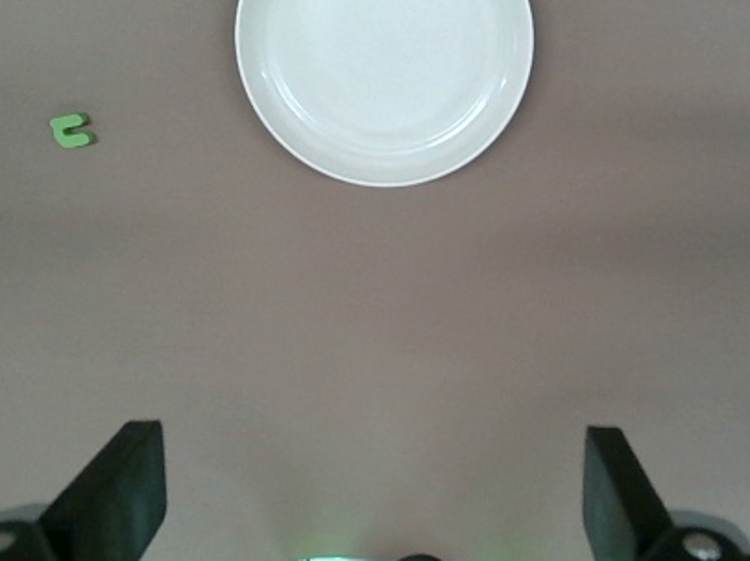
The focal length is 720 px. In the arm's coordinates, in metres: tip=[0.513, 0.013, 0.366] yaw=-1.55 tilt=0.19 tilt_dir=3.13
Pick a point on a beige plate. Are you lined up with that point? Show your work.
Beige plate: at (383, 37)
Where the gripper would land: (409, 112)
Error right in the image ≈ -0.017 m
Error up in the image ≈ 0.053 m
Image right, in the arm's axes = (cos(yaw), sin(yaw)) = (cos(-1.55), sin(-1.55)) = (0.021, -1.000)
Image up, in the arm's axes = (-sin(yaw), cos(yaw)) = (1.000, 0.021)
Move = error right × image right + error up × image up = -0.017 × (0.021, -1.000) + 0.053 × (1.000, 0.021) = (0.053, 0.018) m
Target = tip + move = (0.513, 0.013) + (0.053, 0.018) = (0.566, 0.031) m
Length of the move = √(0.053² + 0.018²) = 0.056 m
Lined up (within 0.02 m)? 0.056 ≥ 0.02, so no
